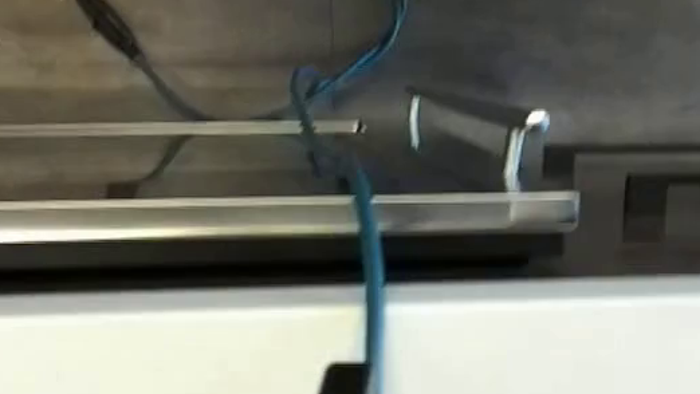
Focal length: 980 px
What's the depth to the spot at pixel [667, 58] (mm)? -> 1308 millimetres, roughly.
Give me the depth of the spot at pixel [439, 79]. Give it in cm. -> I'd say 129.7 centimetres.
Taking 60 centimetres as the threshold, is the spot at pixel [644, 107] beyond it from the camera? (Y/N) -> Y
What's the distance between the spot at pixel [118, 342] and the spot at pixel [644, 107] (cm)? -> Estimated: 102.2 centimetres.
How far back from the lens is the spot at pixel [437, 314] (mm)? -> About 446 millimetres from the camera.
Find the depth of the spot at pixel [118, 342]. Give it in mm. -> Roughly 441 millimetres.
